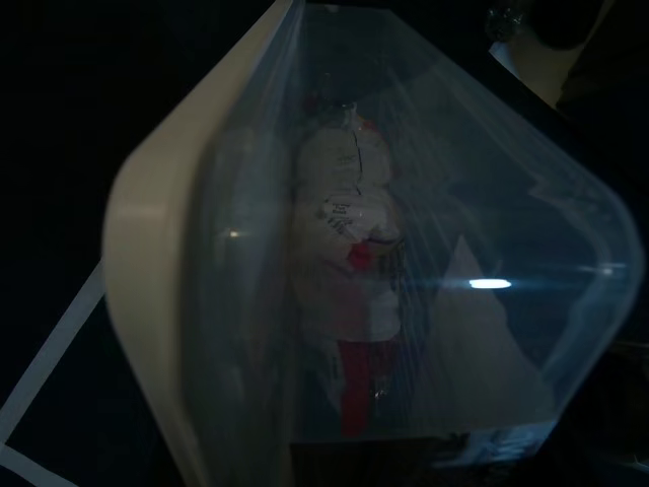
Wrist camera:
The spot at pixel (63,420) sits 54.2 centimetres from the camera.
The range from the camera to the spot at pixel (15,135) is 52.3 centimetres.
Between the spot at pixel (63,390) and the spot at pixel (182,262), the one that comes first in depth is the spot at pixel (182,262).
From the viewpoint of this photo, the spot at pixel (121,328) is 7.8 centimetres away.
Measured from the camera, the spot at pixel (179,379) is 8.1 centimetres away.
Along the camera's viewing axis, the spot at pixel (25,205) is 53.0 centimetres out.
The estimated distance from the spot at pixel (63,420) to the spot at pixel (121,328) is 60.1 centimetres.
